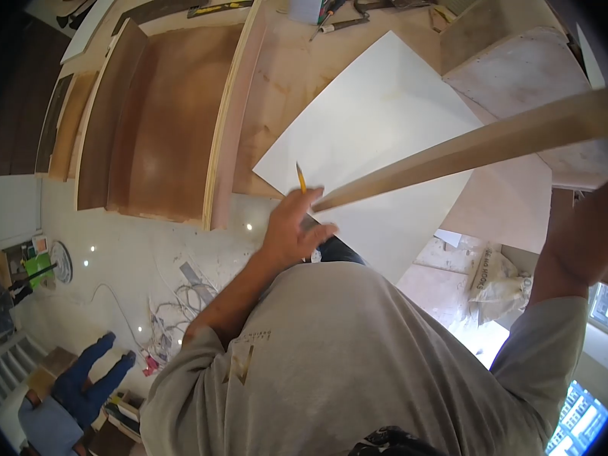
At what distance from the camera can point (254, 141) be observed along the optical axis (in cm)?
55.5

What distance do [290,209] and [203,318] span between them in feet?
0.749

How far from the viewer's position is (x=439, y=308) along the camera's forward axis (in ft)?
4.982

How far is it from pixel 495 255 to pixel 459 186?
148.8 cm

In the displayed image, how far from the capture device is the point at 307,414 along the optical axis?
144 mm

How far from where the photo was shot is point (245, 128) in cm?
54.4

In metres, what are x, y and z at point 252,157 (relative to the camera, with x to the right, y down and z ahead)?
(-0.128, -0.180, 0.563)

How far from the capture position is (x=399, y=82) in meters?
0.554

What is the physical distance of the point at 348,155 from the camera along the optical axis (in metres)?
0.571

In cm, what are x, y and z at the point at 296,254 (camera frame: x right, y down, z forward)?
(-1.1, 4.1, 35.6)

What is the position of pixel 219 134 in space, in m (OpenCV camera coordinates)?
(-0.160, -0.179, 0.400)

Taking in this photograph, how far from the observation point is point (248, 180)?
572 mm

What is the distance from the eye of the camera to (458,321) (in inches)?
63.79

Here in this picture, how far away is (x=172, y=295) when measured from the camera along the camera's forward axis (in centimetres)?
135.0
